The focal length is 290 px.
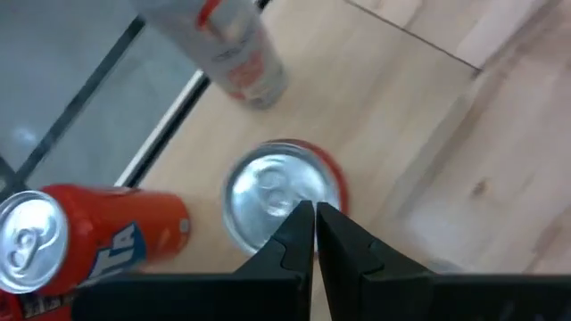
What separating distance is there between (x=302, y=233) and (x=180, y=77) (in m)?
1.390

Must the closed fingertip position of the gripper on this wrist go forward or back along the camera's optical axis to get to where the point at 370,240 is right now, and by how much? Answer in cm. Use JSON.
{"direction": "back", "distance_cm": 3.7}

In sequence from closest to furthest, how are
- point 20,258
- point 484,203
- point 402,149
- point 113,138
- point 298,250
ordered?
point 298,250, point 20,258, point 402,149, point 484,203, point 113,138

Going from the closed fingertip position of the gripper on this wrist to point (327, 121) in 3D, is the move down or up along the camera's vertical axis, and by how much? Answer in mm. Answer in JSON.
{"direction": "up", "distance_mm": 56}

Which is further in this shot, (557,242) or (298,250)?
(557,242)

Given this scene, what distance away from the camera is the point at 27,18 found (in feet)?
5.102

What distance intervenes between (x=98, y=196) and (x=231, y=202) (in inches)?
3.98

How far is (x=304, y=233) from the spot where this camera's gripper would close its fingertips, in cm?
3.3

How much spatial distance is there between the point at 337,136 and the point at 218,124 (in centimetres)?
11.3

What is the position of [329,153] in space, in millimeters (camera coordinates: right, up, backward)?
(36, 8, -249)

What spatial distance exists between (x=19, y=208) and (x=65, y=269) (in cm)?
4.5

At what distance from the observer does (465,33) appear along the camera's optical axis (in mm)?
287

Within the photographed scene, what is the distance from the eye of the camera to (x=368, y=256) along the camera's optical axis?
0.064 m

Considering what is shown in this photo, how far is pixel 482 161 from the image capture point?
0.268 m

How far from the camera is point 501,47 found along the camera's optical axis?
0.278 m

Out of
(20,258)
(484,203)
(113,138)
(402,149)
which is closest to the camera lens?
(20,258)

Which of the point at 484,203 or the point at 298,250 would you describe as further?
the point at 484,203

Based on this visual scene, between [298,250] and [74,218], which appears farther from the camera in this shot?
[74,218]

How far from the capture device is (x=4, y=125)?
4.849 feet

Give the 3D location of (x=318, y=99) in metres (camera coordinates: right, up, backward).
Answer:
(0.027, 0.057, -0.260)

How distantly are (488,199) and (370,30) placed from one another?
187 mm

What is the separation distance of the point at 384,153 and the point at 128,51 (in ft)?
5.038

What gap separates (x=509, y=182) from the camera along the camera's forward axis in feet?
0.856

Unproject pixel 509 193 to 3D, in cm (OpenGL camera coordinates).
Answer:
(20.1, -2.7, -26.0)

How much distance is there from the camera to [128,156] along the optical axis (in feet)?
4.273

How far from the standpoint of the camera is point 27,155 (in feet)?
4.663

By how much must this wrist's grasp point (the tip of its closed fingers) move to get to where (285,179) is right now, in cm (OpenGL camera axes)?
(-1.1, 1.2, -1.9)
